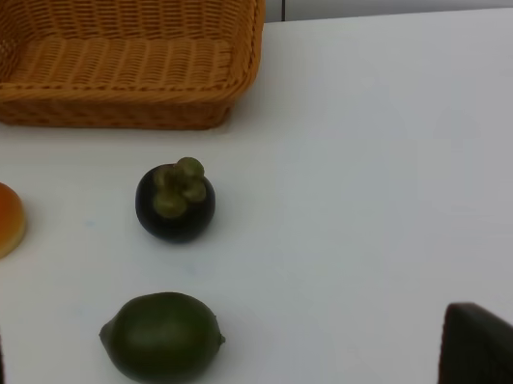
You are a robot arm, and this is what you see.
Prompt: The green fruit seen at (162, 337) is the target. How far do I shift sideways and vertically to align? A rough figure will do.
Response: Left by 23 millimeters / down by 151 millimeters.

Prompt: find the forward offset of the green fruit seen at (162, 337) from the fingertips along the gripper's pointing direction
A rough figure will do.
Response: 199 millimeters.

